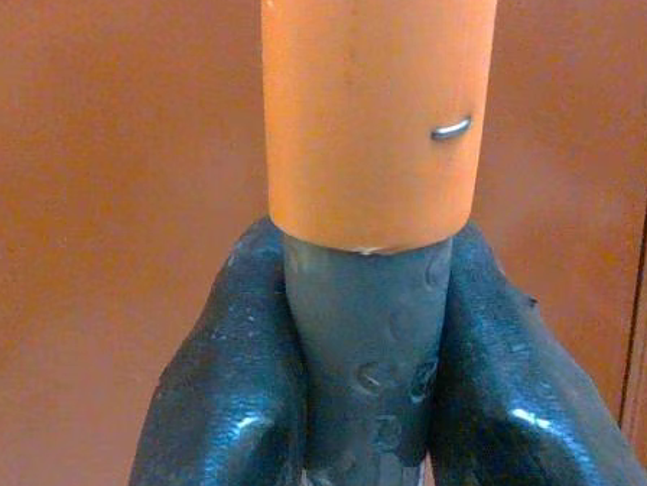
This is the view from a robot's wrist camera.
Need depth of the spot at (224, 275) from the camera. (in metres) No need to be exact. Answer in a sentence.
From the lens, the spot at (224, 275) is about 0.08 m away.

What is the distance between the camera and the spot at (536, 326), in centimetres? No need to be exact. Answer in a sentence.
The estimated depth of the spot at (536, 326) from the camera is 7 cm.

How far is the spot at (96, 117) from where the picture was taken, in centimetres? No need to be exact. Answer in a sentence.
In camera coordinates, the spot at (96, 117) has a depth of 43 cm.

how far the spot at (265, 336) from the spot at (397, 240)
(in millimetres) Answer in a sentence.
The segment joining the spot at (265, 336) and the spot at (397, 240) has a length of 19 mm.

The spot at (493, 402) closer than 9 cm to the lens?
Yes

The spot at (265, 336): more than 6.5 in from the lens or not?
No

